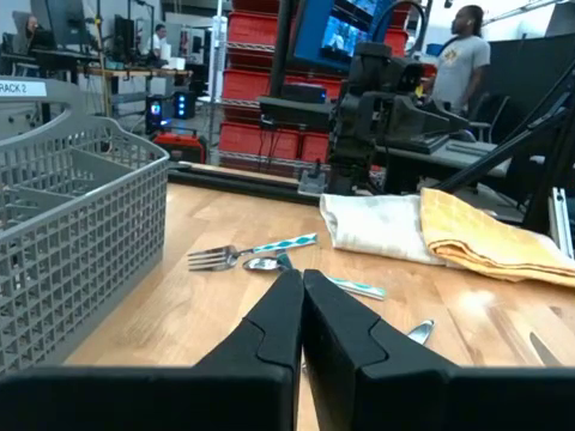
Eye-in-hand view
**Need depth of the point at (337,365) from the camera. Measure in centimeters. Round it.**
7 cm

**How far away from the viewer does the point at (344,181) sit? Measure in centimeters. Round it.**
75 cm

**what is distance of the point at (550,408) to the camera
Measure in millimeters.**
37 mm

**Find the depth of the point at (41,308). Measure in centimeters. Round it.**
26 cm

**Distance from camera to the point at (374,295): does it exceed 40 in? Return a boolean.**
false

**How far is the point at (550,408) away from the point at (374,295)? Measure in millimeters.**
446 mm

